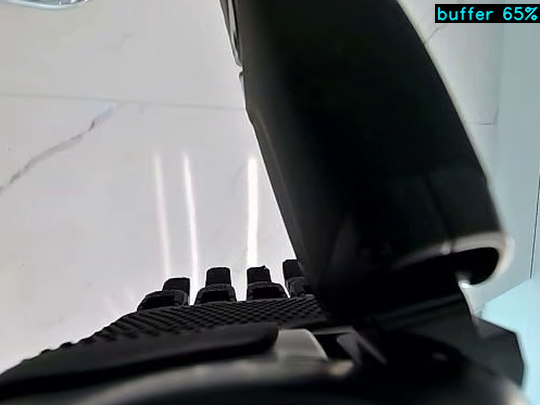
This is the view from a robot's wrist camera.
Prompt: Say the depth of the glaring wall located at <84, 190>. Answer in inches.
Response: ~23.6 inches

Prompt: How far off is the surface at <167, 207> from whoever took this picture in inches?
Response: ~27.4 inches

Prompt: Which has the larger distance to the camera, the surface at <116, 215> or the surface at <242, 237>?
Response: The surface at <242, 237>

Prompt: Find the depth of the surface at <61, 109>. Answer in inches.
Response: ~22.1 inches

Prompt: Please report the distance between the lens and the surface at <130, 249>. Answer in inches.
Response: ~26.0 inches

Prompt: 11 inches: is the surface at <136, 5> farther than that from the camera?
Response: Yep

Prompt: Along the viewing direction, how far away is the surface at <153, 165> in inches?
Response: ~26.2 inches

